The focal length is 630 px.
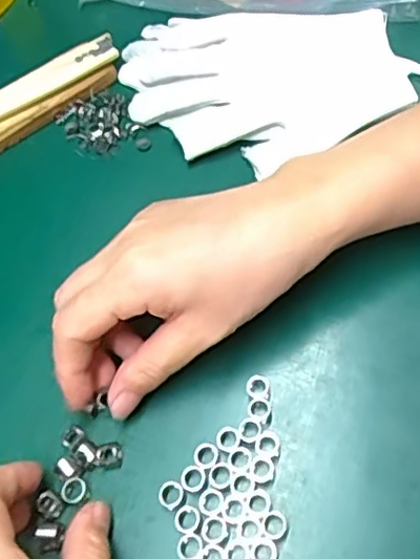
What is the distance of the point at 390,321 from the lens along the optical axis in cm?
30.9

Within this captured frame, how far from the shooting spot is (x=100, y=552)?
0.857 ft

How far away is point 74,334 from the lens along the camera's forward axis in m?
0.273

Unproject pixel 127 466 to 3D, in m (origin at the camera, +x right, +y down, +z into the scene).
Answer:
(-0.036, 0.082, 0.298)

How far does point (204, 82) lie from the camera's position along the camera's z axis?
1.282ft

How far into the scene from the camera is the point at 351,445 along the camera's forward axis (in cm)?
28.6

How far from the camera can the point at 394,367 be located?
30.0 cm

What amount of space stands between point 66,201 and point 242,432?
174 mm

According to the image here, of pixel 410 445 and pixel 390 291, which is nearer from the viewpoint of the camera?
pixel 410 445

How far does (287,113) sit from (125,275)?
16.6 centimetres

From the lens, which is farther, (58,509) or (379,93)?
(379,93)

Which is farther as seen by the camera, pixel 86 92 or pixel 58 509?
pixel 86 92

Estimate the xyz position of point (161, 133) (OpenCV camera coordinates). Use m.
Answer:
(-0.030, -0.089, 0.381)

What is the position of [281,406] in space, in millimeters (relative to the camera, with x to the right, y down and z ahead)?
(34, 58, 300)

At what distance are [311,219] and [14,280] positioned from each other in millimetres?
174

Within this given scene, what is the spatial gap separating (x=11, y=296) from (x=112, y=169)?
0.304ft

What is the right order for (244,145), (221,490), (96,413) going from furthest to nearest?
(244,145), (96,413), (221,490)

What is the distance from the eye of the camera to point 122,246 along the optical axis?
10.87 inches

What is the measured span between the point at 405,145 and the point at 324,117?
0.096m

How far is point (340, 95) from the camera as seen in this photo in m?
0.374

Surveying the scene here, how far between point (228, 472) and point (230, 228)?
4.14 inches

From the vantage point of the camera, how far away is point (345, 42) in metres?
0.388

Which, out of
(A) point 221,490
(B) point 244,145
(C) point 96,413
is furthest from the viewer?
(B) point 244,145
